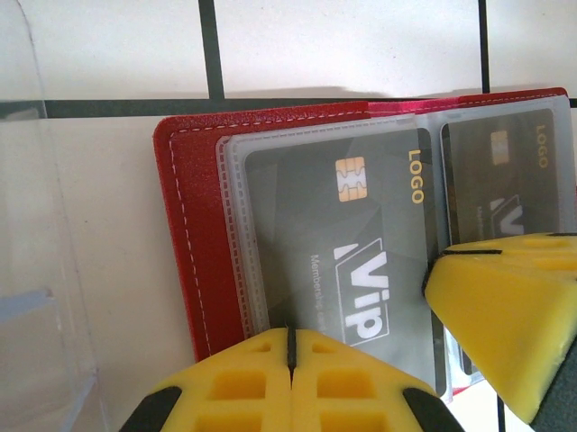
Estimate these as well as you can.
(1) Depth comparison between the spot at pixel (206, 398) and the spot at pixel (526, 248): which is farther?
Solution: spot at pixel (526, 248)
(2) From the camera's point of view, is the spot at pixel (97, 16) more than 60 mm away?
Solution: Yes.
(3) Please report the distance between the lens and the spot at pixel (352, 274). Use mm. Just the number.
Solution: 99
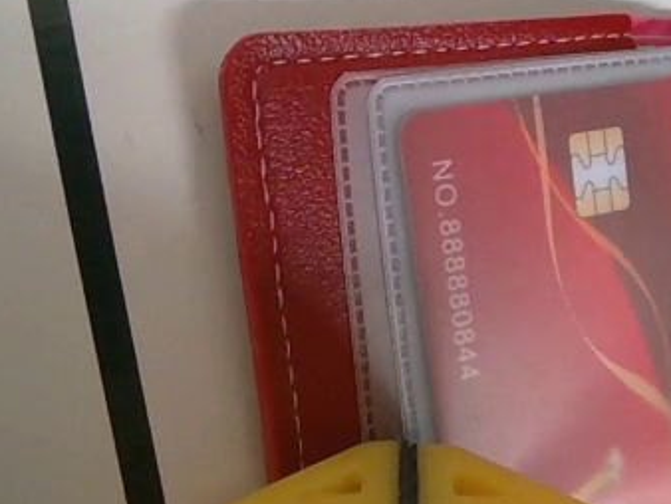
(4) Depth comparison between the spot at pixel (652, 56) and the spot at pixel (495, 497): which is farther?
Solution: spot at pixel (652, 56)
(5) From the camera's point of view, is the spot at pixel (604, 102) more than 40 mm away?
Solution: Yes.
(6) Please report the distance between the lens and the spot at pixel (332, 419). Use mm. Just the number.
Solution: 92
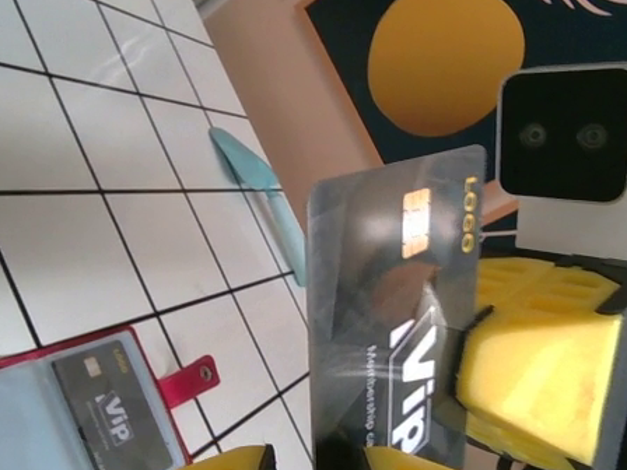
(7) Depth comparison between the spot at pixel (556, 188) and the spot at pixel (79, 260): which is farther?
Solution: spot at pixel (79, 260)
(8) From the camera's point of view, is the spot at pixel (533, 34) more than 300 mm away?
Solution: Yes.
(9) Please report the distance between the lens and the spot at pixel (538, 122). Use mm. Just the number.
Solution: 184
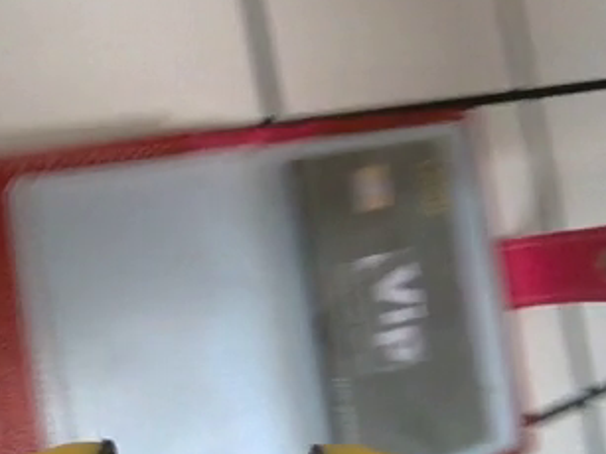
(10) Depth comparison between the spot at pixel (443, 34) and the spot at pixel (192, 279): which is farther?
Solution: spot at pixel (443, 34)
(11) From the camera's point of view, is the spot at pixel (391, 318) more than 100 mm away?
Solution: Yes.
(12) Please report the distance between the lens and the spot at pixel (352, 350). Use mm. Just the number.
Solution: 202
